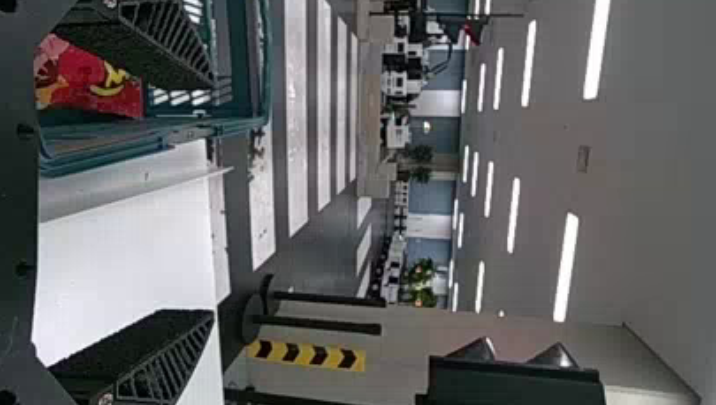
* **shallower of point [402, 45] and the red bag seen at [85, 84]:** the red bag seen at [85, 84]
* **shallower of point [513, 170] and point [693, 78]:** point [693, 78]
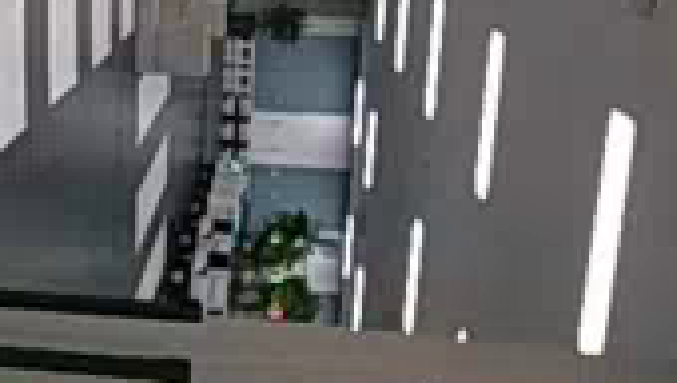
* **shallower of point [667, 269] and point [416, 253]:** point [667, 269]
